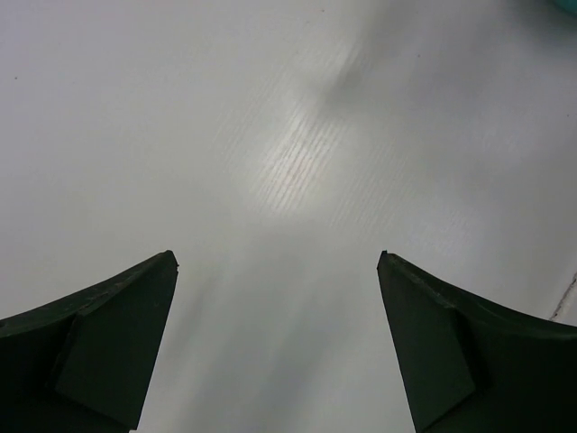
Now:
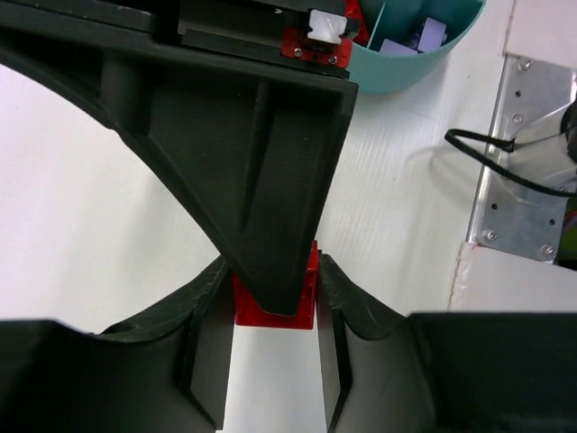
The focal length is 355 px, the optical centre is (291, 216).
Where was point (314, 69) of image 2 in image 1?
moved
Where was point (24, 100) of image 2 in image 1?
out of view
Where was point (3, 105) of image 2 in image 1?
out of view
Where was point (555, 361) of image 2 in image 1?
on the gripper
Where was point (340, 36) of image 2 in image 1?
moved
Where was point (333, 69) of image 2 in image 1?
moved
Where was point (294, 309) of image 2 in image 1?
moved
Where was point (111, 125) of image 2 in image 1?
moved
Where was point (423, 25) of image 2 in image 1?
out of view
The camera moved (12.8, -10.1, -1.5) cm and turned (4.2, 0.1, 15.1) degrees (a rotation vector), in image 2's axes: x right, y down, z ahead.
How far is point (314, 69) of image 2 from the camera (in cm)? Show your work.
Same point in image 1: it moved, so can't triangulate
Estimated depth ≈ 9.6 cm
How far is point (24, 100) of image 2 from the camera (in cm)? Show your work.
Same point in image 1: out of view, so can't triangulate
Estimated depth ≈ 35.8 cm
